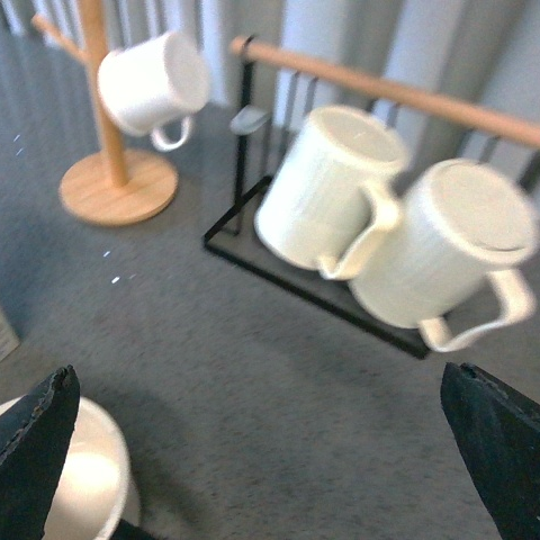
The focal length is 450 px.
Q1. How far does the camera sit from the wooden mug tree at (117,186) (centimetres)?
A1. 50.1 centimetres

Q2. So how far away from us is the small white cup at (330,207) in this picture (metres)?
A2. 0.307 metres

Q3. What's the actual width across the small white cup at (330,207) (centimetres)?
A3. 9.1 centimetres

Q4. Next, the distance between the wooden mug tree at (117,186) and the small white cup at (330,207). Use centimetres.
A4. 27.4 centimetres

